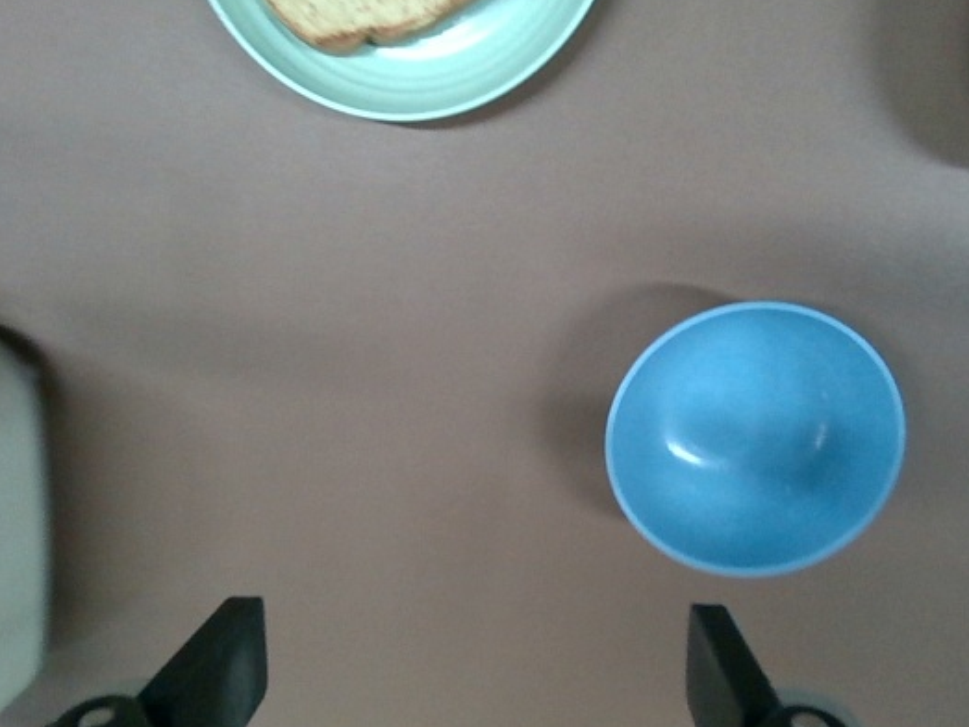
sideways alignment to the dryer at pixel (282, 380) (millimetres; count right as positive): can't see any dryer
the blue bowl axial distance ahead of gripper (millimetres): 211
